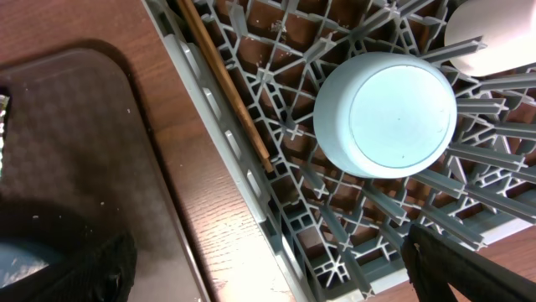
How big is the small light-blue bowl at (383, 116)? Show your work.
Physical size ≈ 10.0 cm
Edge pixels: (384, 53), (384, 178)
Size in pixels = 178 - 53 = 125 px
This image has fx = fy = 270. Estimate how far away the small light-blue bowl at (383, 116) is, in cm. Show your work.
Depth = focal length · physical size / size in pixels = 270 · 10.0 / 125 = 21.6 cm
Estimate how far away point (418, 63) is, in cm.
20.6
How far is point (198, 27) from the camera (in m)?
0.263
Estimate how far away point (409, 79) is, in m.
0.208
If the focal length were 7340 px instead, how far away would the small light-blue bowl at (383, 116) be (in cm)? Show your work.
Depth = focal length · physical size / size in pixels = 7340 · 10.0 / 125 = 587.2 cm
